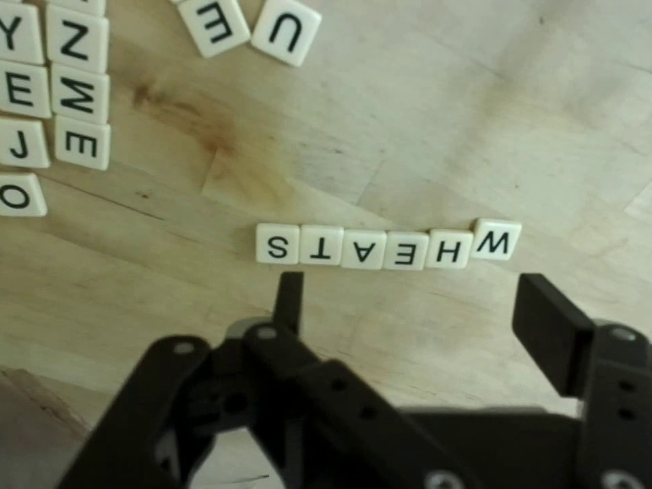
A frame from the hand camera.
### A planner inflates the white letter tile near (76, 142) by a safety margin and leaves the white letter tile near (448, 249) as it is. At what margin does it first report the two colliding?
13.4 centimetres.

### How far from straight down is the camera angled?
34°.

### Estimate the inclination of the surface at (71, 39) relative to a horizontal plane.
1°.

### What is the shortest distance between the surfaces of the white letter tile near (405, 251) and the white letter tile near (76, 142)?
11.7 centimetres.

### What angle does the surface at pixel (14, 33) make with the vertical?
89°.

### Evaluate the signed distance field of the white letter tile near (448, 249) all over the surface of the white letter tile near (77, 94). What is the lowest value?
13.7 centimetres.

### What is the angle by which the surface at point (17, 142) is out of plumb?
87°.

